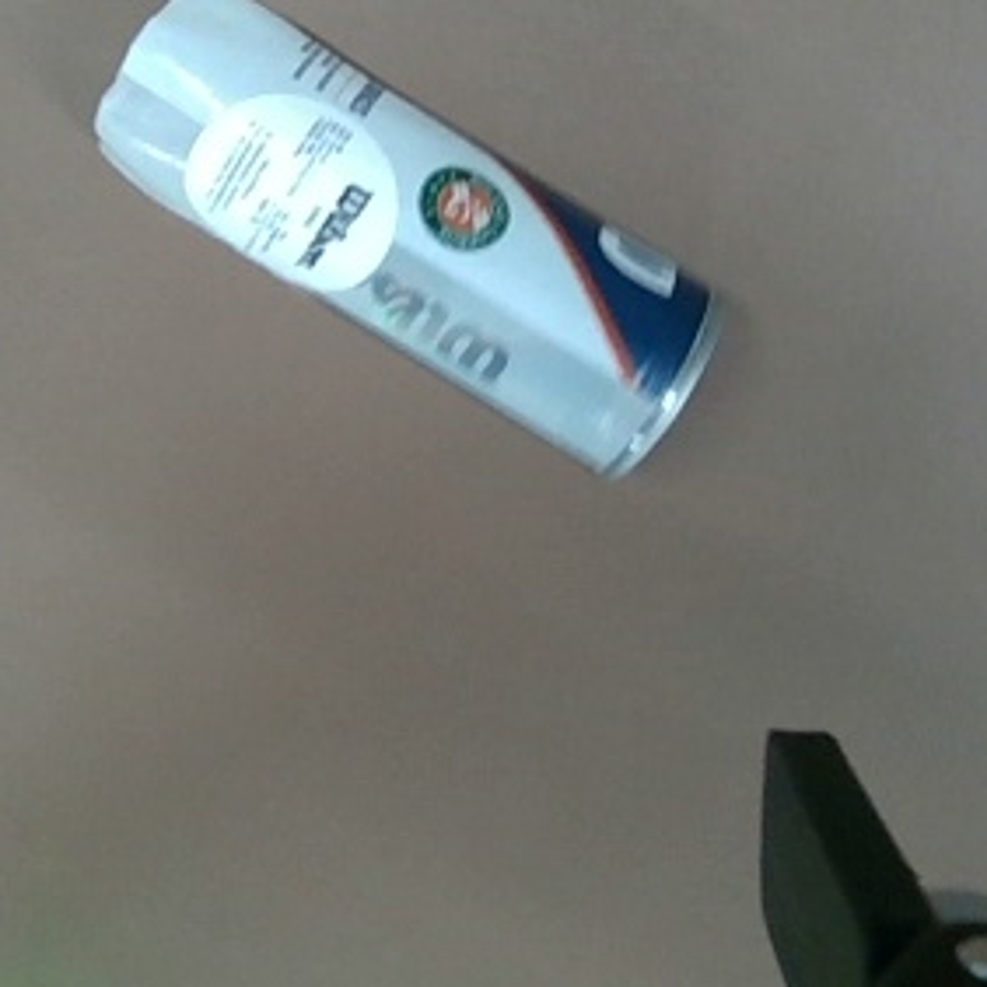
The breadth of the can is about 0.071 meters.
